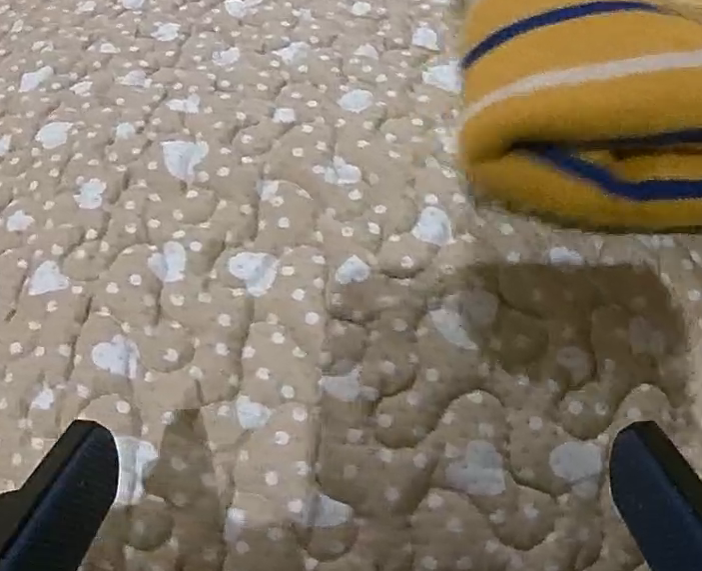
The z-distance from the camera to the spot at (262,311) is 16.5 cm.
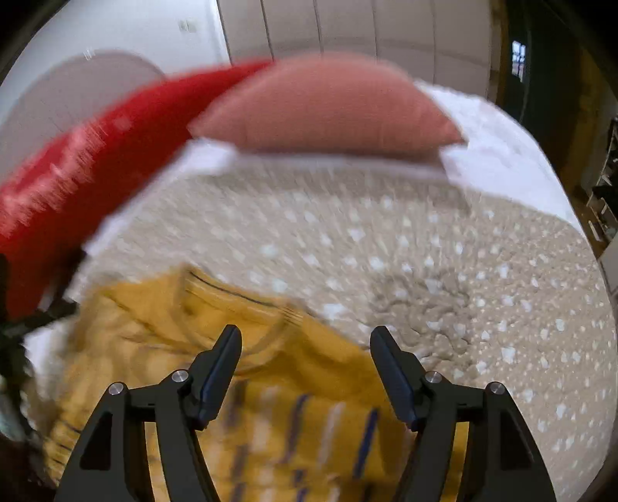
The z-distance from the camera to the spot at (183,115) is 44.5 cm.
